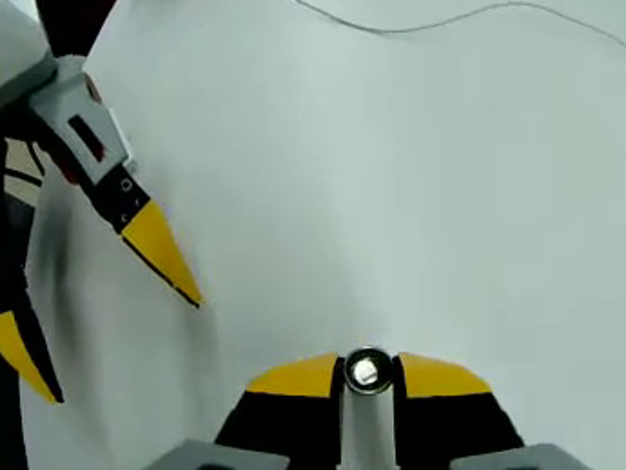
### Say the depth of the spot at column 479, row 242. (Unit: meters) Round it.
Approx. 0.21 m

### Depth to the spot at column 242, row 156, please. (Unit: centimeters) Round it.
Approx. 24 cm

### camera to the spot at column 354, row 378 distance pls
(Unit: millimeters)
Approx. 117 mm

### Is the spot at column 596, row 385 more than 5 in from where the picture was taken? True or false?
True

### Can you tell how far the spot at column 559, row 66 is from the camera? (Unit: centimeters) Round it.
Approx. 27 cm

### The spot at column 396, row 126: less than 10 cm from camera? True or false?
False

